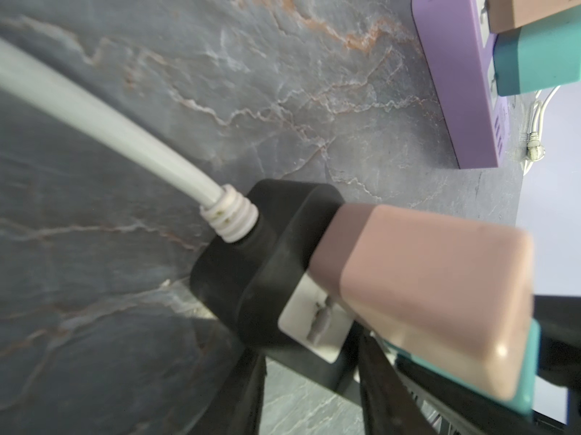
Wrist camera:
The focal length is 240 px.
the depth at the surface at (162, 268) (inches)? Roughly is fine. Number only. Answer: 3
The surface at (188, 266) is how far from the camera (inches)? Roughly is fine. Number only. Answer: 3
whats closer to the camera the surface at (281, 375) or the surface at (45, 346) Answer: surface at (45, 346)
